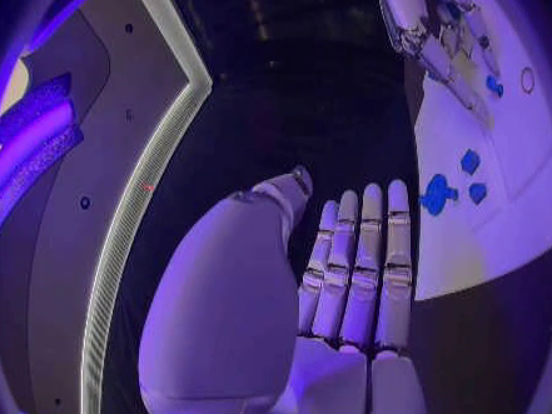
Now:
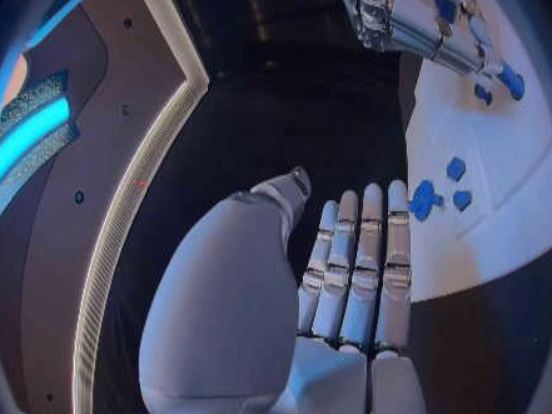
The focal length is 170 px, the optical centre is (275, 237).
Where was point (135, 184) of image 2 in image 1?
[141, 188]
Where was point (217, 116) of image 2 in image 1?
[221, 118]
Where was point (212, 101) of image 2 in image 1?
[215, 103]
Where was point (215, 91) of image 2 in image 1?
[218, 93]
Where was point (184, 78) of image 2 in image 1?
[187, 80]
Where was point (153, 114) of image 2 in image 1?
[157, 118]
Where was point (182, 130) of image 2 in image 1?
[186, 133]
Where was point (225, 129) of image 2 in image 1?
[230, 130]
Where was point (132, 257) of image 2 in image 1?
[138, 260]
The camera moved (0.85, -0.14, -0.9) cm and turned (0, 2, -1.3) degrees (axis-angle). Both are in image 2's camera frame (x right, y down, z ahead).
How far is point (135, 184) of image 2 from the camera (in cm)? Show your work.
Match in image 1: (141, 188)
Lens distortion: too large to triangulate
Depth by eye ≈ 109.2 cm
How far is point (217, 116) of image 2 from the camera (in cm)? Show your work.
Match in image 1: (221, 118)
Lens distortion: too large to triangulate
Depth by eye ≈ 114.4 cm
